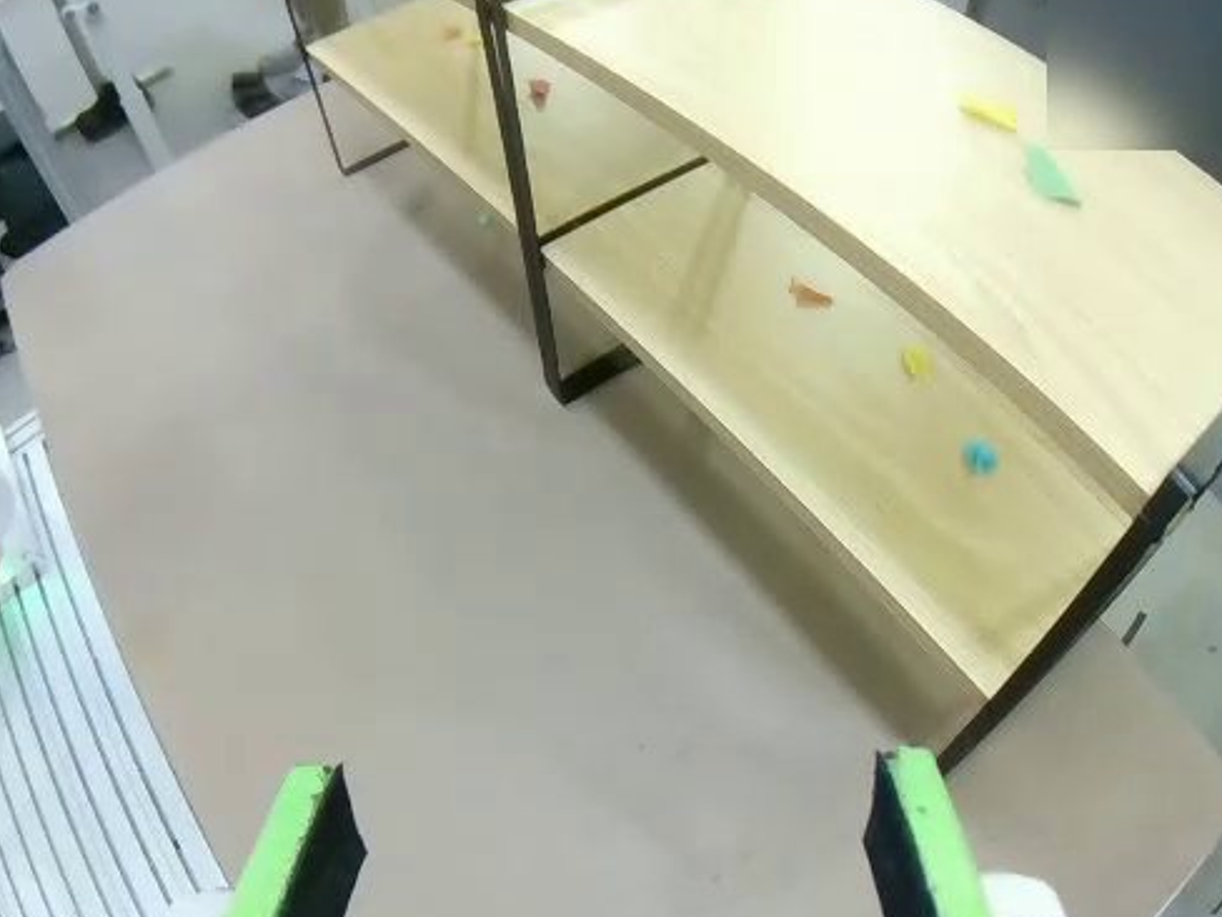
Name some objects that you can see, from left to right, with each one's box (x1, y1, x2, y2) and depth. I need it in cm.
1. wooden shelf: [548, 165, 1127, 697]; 46.5 cm
2. yellow paper piece: [959, 95, 1019, 133]; 35.3 cm
3. green paper piece: [1024, 143, 1082, 205]; 33.3 cm

